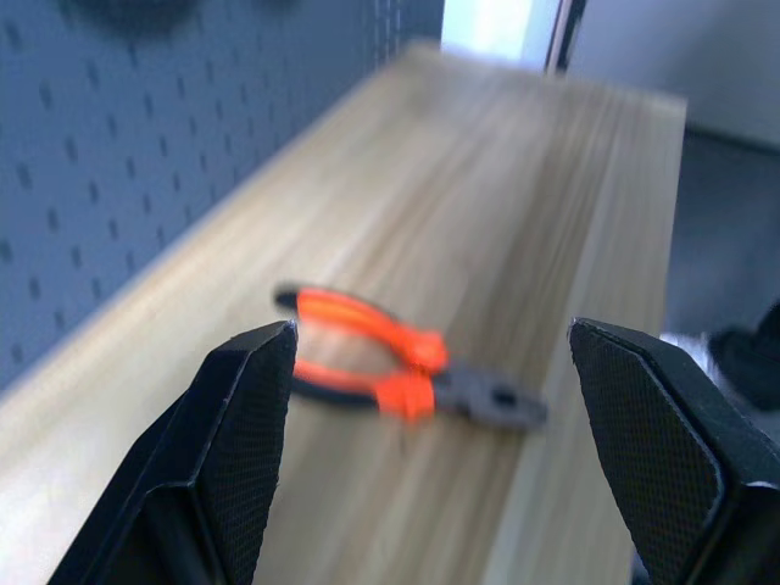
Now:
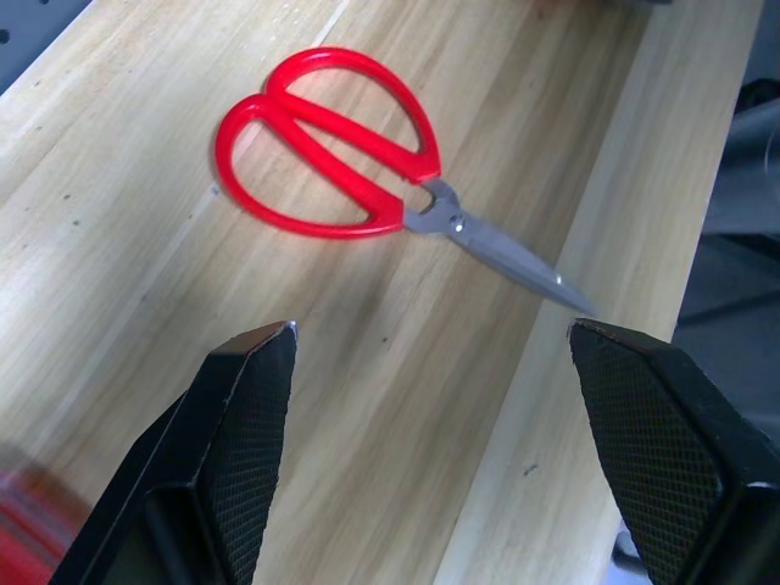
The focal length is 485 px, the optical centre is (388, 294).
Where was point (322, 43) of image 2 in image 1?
hidden
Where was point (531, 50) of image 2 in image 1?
[391, 502]
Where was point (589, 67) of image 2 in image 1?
[456, 520]
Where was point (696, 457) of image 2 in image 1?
on the gripper
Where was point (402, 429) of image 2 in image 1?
out of view
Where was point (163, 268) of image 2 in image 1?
out of view
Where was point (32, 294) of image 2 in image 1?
out of view
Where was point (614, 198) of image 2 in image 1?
out of view
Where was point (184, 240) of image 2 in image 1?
out of view
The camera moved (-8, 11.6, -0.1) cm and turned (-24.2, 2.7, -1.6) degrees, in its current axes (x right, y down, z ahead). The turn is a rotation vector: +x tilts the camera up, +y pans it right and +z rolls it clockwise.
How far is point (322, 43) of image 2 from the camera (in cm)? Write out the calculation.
Same point in image 1: hidden, so can't triangulate
Estimated depth ≈ 22.2 cm
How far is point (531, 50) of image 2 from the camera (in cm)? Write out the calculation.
Same point in image 1: (391, 502)
Lens distortion: small
Without the rotation = (391, 502) rotated by (24.2, -2.7, 1.6) degrees = (366, 285)
Shift in y = 285 - 50 = 235 px
Pixels from centre = 285 - 294 = -9 px
Depth = (focal length * move down - pixels from centre * move ahead) / shift = (485 * 11.6 - (-9) * (-0.1)) / 235 = (5626 - 0.9) / 235 = 5625.1 / 235 = 23.9 cm
